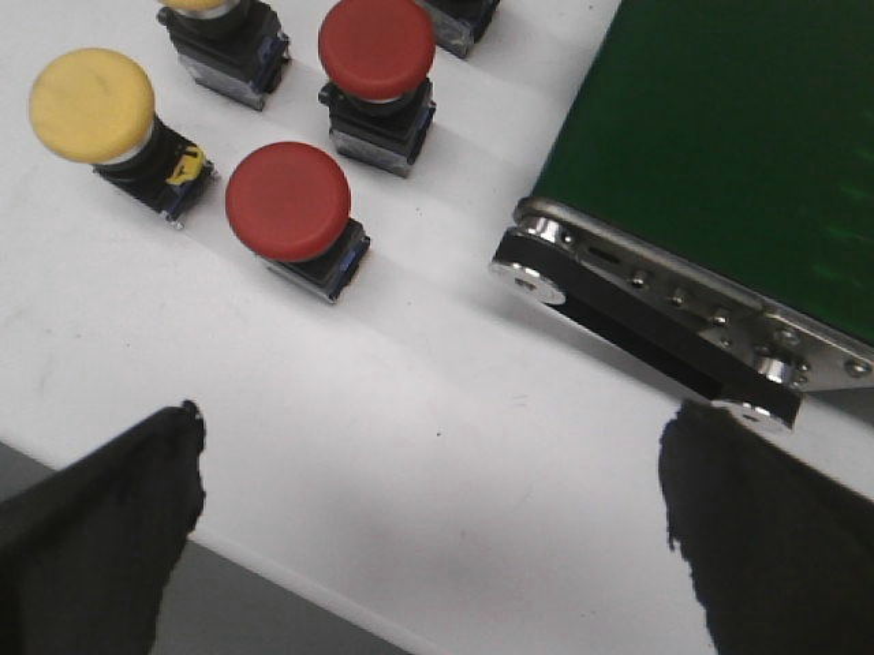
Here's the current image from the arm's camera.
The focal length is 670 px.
Q1. What's the minimum gripper opening that fits around the red button at <287, 198>? Answer in cm.
A1. about 3.8 cm

